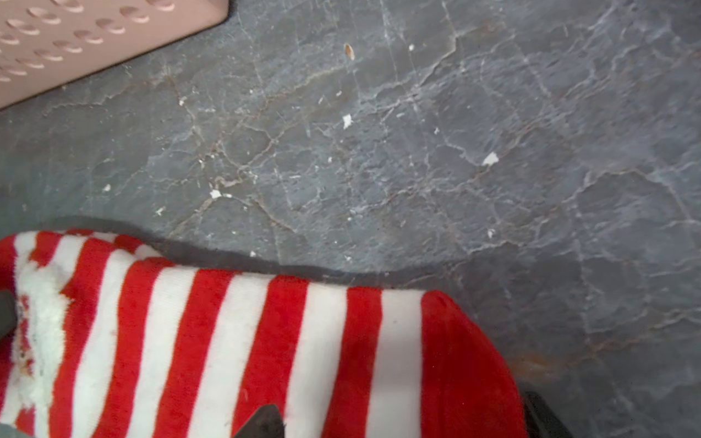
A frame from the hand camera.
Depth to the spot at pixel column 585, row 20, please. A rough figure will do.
The spot at pixel column 585, row 20 sits about 10 cm away.

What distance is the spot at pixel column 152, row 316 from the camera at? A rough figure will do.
Roughly 14 cm from the viewpoint.

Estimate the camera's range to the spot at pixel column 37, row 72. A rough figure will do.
Estimated at 21 cm.

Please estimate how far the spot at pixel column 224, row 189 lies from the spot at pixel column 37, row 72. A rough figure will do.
13 cm or so.

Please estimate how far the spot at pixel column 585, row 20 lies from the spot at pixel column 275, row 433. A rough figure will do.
It comes to 14 cm.

